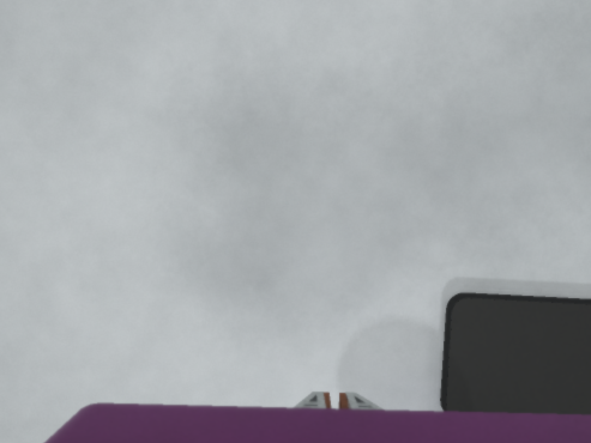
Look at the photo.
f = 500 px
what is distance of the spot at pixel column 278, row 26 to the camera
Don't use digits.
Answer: thirty centimetres
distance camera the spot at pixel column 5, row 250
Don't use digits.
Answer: thirty-one centimetres
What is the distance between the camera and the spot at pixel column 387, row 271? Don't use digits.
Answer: thirty centimetres
